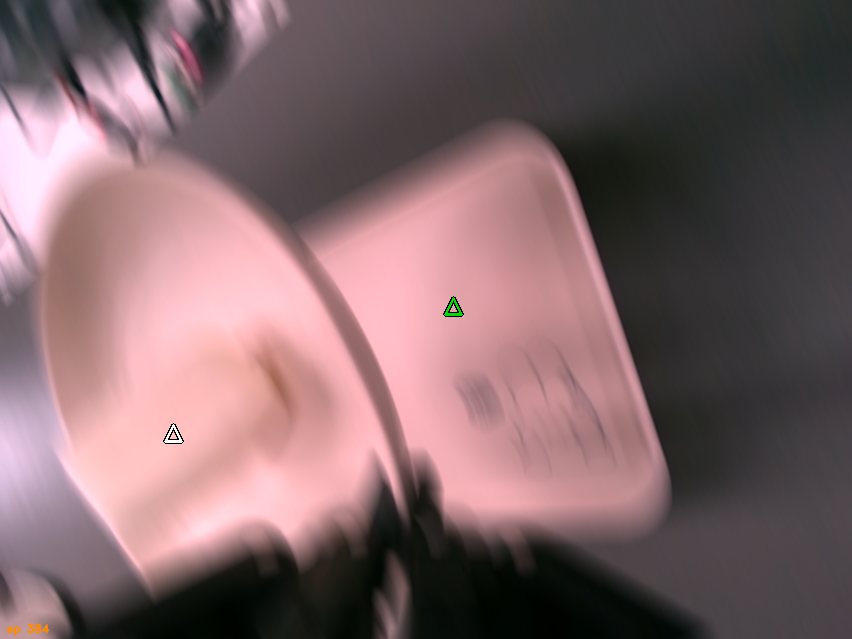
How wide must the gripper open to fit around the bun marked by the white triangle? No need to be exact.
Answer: 5cm.
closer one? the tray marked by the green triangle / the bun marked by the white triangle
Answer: The bun.
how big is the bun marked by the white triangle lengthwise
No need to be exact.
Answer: 8cm.
